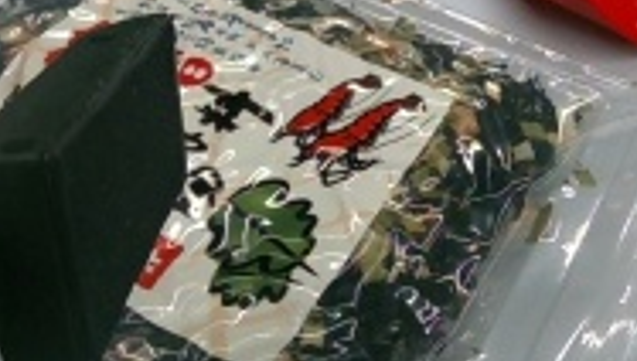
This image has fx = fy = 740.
[request] How far back from the lens is the seaweed bag at x=226, y=212 in mm?
[reply] 188 mm
[request] Give me the depth of pixel x=580, y=131. In mm, please.
[reply] 210 mm
[request] Which is nearest the camera out of pixel x=482, y=301 and pixel x=154, y=209?
[reply] pixel x=154, y=209
[request] distance from camera to pixel x=202, y=335 in mm?
[reply] 169 mm
[request] Find the distance between pixel x=539, y=189 and the camera. In mm, please.
[reply] 199 mm
[request] Determine whether pixel x=601, y=223 is located at a distance greater than 300 mm from the camera.
[reply] no
